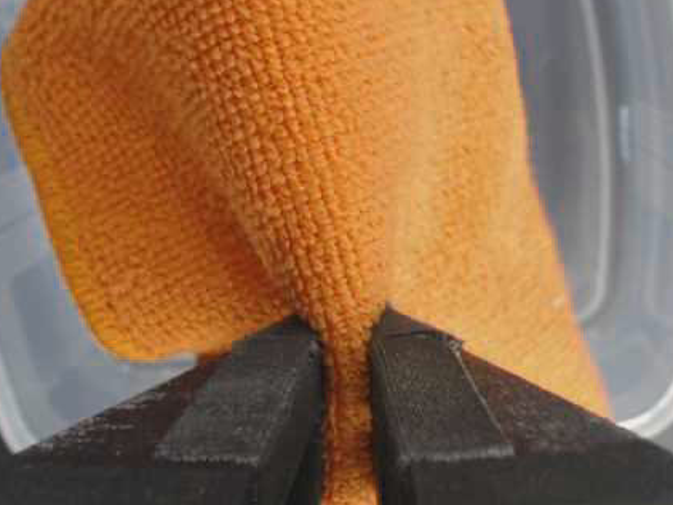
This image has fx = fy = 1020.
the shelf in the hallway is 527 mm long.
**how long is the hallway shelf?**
the hallway shelf is 527 mm long.

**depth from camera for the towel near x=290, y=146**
14.5 centimetres

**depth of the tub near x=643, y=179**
33.7 centimetres

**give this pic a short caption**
a gripper pinches an orange cloth above a clear plastic container.

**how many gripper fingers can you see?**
there are two gripper fingers.

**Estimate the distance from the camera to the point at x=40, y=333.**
36.5 centimetres

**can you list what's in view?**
orange cloth, dark gripper fingers, clear plastic container

